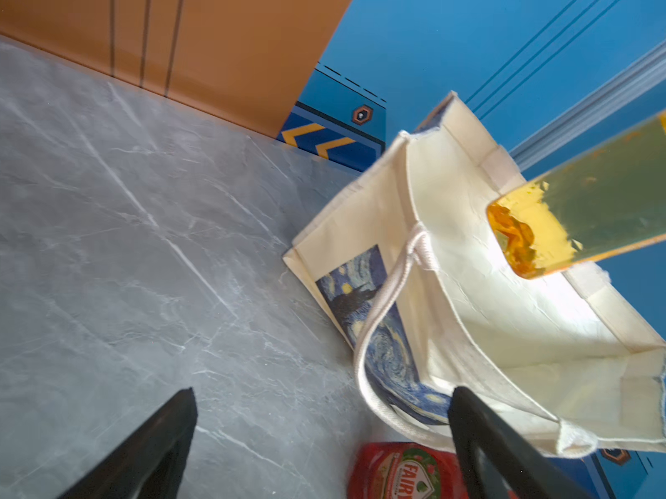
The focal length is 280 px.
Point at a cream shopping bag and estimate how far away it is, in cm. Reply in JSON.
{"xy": [571, 387], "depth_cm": 31.8}
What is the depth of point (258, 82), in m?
0.480
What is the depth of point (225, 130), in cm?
49.4
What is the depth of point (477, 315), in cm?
40.4
